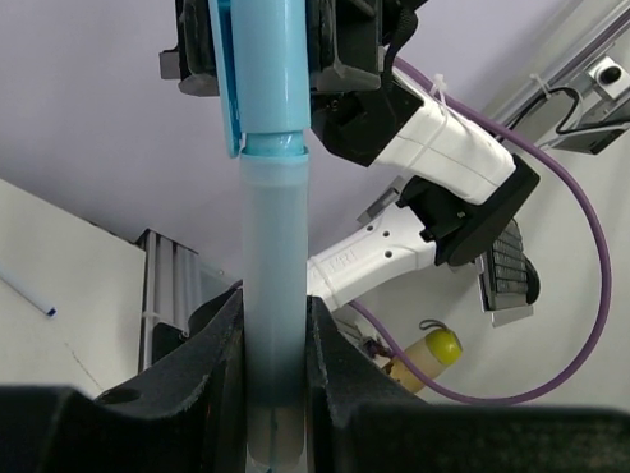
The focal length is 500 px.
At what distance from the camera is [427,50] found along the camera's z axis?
0.705m

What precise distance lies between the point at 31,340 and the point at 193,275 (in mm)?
299

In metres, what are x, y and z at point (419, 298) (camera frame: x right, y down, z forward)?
(0.233, 0.139, 1.123)

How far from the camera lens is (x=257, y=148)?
4.03 inches

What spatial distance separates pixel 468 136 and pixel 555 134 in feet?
1.353

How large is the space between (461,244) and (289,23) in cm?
42.0

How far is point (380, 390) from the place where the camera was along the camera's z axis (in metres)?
0.080

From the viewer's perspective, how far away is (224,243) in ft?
2.642

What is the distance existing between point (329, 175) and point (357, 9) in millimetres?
600

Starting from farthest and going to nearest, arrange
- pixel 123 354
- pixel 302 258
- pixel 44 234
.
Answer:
pixel 44 234 → pixel 123 354 → pixel 302 258

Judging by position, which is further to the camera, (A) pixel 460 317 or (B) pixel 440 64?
(A) pixel 460 317

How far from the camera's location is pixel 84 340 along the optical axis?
20.67 inches

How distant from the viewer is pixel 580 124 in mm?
663

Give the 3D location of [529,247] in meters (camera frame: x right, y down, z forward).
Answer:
(0.475, 0.024, 1.118)

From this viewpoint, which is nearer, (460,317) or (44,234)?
(44,234)

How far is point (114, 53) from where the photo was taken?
1.933 ft

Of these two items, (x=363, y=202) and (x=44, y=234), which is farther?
(x=363, y=202)

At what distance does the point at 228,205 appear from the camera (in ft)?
2.494

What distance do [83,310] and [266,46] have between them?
0.537 meters

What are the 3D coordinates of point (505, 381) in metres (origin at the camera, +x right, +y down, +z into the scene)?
(0.537, 0.410, 1.414)

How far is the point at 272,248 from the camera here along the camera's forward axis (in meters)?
0.107

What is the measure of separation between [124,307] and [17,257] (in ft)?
0.433

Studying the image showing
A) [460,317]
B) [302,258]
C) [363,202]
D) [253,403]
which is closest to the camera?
[253,403]
